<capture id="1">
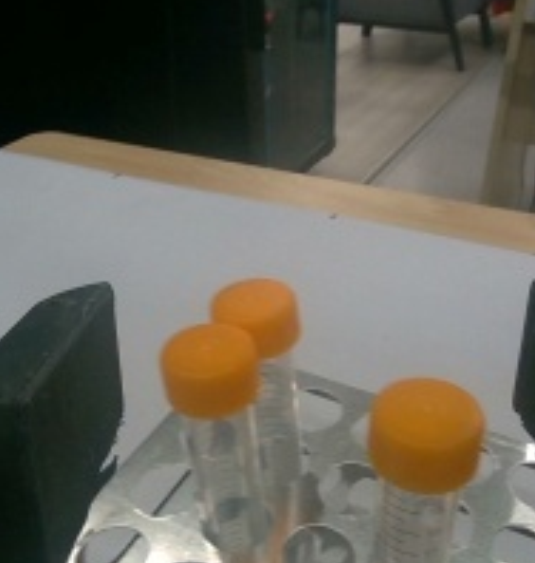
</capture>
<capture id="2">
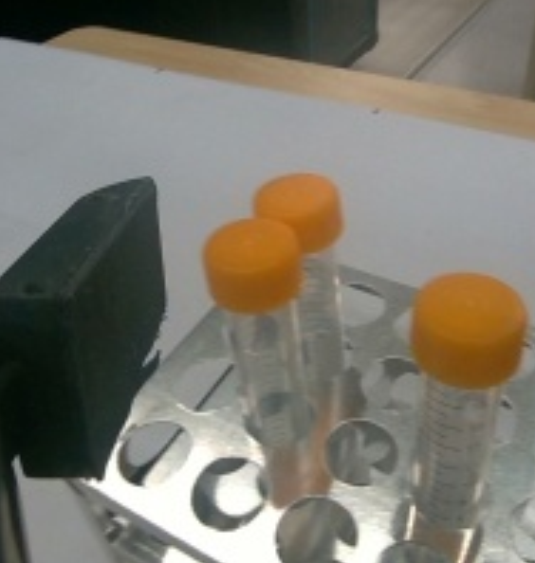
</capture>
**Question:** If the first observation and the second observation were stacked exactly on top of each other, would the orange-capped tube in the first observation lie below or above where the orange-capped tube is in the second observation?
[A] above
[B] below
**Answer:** [B] below

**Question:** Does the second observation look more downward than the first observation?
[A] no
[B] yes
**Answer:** [B] yes

